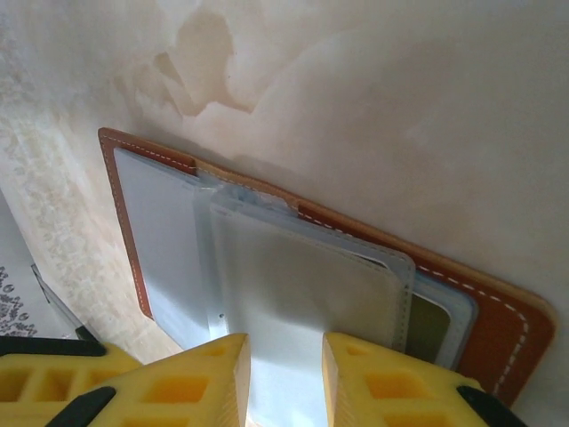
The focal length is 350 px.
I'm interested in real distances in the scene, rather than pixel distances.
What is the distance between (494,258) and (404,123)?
31 millimetres

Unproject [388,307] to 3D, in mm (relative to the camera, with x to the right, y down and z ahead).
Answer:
(23, 20, 77)

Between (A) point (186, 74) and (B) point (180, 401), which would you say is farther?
(A) point (186, 74)

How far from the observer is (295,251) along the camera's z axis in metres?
0.09

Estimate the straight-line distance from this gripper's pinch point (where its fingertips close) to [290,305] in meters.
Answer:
0.01

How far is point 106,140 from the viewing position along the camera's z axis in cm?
14.1

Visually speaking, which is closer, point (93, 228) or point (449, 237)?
point (449, 237)

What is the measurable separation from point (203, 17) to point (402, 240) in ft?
0.25

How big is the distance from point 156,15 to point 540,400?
0.14m

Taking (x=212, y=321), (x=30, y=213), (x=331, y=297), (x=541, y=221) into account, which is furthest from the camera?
(x=30, y=213)

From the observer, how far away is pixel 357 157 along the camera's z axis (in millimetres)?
77

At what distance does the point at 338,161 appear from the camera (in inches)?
3.18

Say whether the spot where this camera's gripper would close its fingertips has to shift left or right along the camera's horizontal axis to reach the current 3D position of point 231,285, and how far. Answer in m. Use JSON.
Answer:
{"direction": "left", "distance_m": 0.018}

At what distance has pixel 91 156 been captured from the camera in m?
0.19

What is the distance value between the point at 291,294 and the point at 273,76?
57mm

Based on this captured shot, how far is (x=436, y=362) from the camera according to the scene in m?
0.08

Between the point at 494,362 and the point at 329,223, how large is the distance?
44mm

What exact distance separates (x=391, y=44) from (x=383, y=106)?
0.036 feet

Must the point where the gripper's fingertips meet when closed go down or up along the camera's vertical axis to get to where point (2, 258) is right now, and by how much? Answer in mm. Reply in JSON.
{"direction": "down", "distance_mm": 29}

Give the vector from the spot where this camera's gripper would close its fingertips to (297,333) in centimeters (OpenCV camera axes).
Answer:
(0.3, -0.2, 0.8)

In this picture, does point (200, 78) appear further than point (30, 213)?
No

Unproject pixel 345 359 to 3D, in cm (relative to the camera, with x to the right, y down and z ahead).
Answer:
(1.3, 3.0, 7.3)

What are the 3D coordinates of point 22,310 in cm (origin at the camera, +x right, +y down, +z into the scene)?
(-43.7, 15.5, 57.7)

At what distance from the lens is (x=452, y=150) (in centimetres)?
6.3

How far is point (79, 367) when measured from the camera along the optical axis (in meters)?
0.10

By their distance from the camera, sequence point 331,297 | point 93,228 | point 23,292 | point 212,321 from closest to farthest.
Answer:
point 331,297
point 212,321
point 93,228
point 23,292

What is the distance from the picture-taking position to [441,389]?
62 mm
